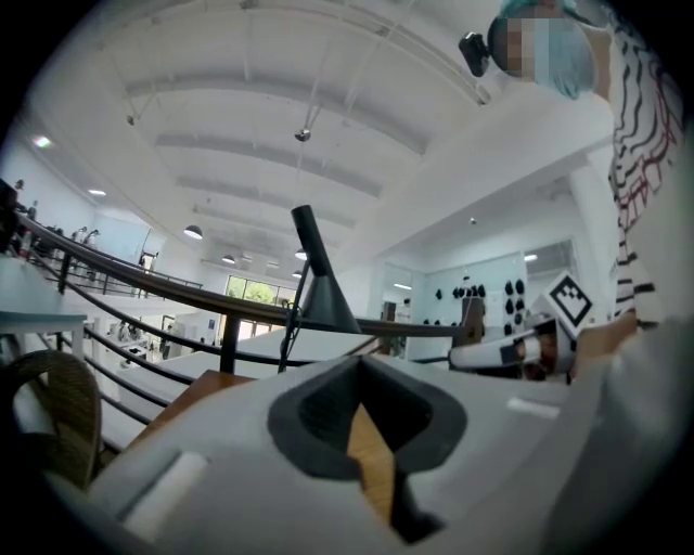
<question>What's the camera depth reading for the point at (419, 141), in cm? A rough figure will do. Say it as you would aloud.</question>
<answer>two hundred seventeen centimetres</answer>
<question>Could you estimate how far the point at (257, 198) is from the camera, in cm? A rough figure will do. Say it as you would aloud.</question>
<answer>three hundred ninety-six centimetres</answer>
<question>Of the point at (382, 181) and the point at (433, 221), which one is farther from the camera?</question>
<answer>the point at (382, 181)</answer>
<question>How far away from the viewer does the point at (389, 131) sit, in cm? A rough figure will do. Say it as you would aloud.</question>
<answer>two hundred one centimetres</answer>
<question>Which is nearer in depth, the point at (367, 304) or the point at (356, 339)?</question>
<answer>the point at (356, 339)</answer>
